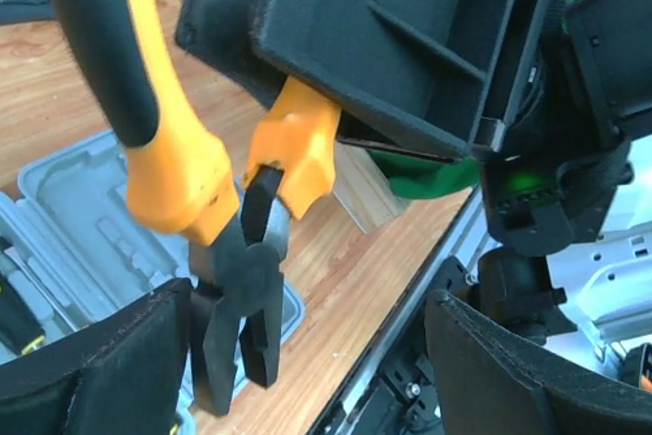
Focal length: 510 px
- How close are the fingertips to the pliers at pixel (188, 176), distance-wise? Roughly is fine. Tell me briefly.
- The pliers at pixel (188, 176) lies roughly 6 centimeters from the fingertips.
